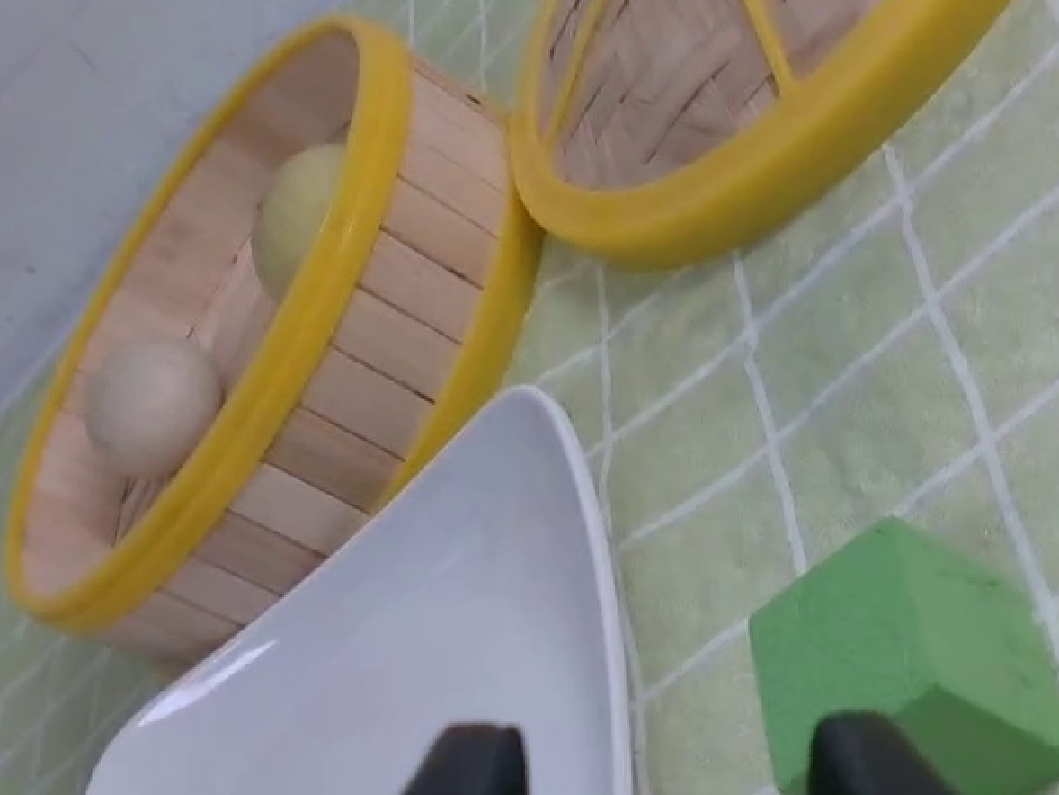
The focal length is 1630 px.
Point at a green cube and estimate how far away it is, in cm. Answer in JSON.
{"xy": [899, 630], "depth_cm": 25.1}
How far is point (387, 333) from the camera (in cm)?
46.2
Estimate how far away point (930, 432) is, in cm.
31.9
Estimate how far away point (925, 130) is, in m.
0.369
